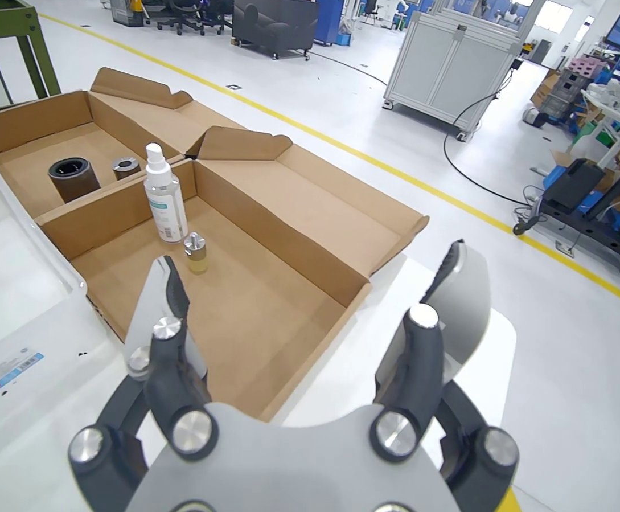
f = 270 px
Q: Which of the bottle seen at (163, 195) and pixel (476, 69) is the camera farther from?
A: pixel (476, 69)
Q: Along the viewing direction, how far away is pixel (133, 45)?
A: 264.5 centimeters
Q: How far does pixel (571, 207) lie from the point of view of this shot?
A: 159.3 centimeters
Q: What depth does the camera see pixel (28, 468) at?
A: 21.3 centimeters
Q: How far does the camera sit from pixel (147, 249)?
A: 37.0 centimeters
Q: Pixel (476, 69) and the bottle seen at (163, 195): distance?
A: 289.2 centimeters
